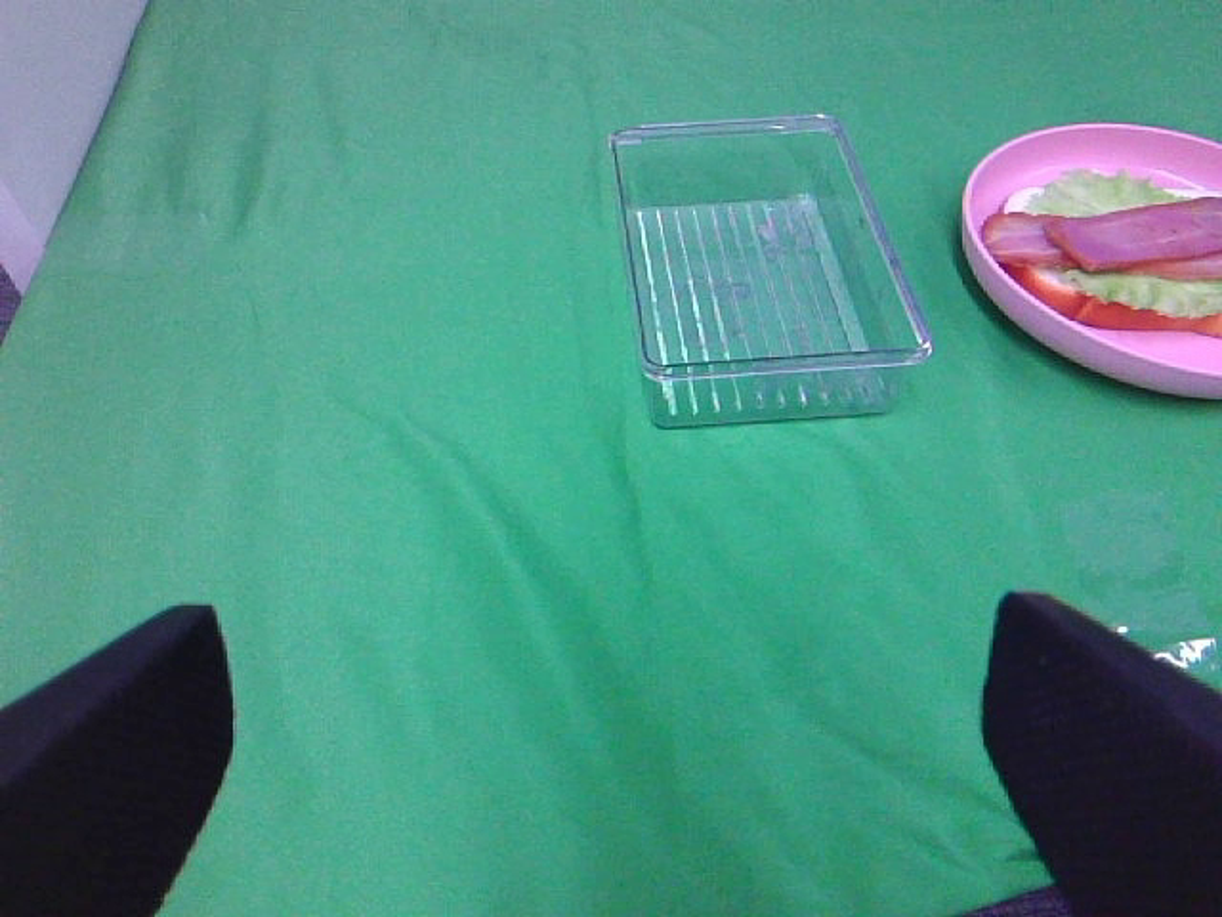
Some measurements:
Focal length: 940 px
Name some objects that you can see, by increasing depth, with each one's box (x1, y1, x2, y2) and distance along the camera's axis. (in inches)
pink plate: [962, 124, 1222, 399], 19.0 in
bacon slice: [1008, 266, 1222, 338], 19.5 in
bacon slice: [1125, 252, 1222, 281], 19.5 in
bacon slice: [1044, 197, 1222, 271], 19.6 in
bacon slice: [981, 212, 1077, 267], 20.0 in
clear plastic tray: [611, 115, 932, 426], 20.9 in
green lettuce leaf: [1025, 170, 1222, 317], 21.2 in

